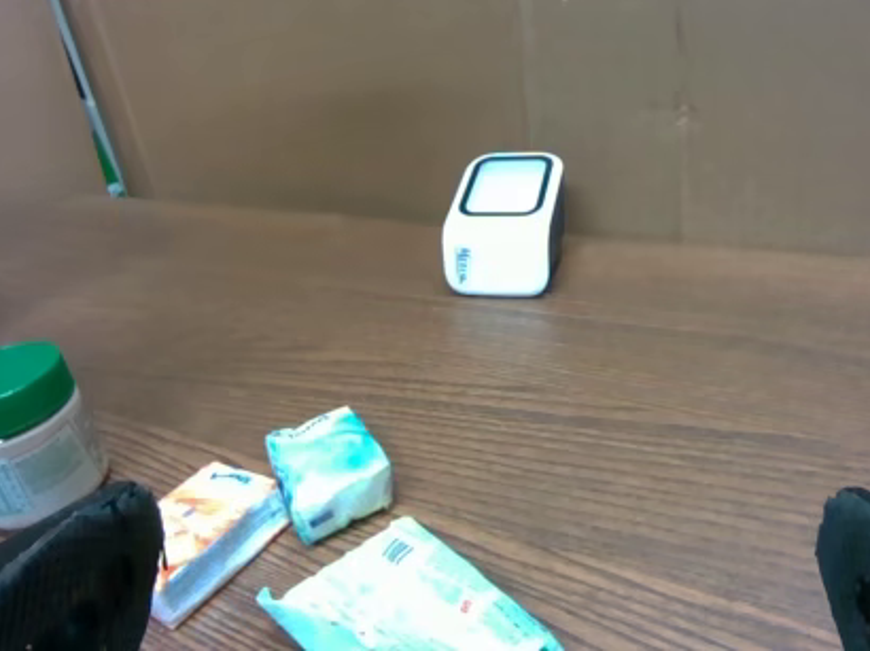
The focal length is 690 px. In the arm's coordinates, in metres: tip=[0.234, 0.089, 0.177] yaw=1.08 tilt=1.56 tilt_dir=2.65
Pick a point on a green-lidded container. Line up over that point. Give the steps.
Green-lidded container: pixel (3, 408)
Where the gripper would land: below the image
Offset right in the image ≈ -0.263 m
Offset up in the image ≈ 0.208 m
Image right, in the arm's axes = (cos(yaw), sin(yaw)) = (cos(1.08), sin(1.08)) = (0.471, 0.882)
Image up, in the arm's axes = (-sin(yaw), cos(yaw)) = (-0.882, 0.471)
Move = offset right × image right + offset up × image up = -0.263 × (0.471, 0.882) + 0.208 × (-0.882, 0.471) = (-0.307, -0.134) m
New position = tip + move = (0.234, 0.089) + (-0.307, -0.134) = (-0.073, -0.045) m
Distance to move = √((-0.307)² + (-0.134)²) = 0.335 m
Already lined up (within 0.02 m)? 0.335 ≥ 0.02, so no
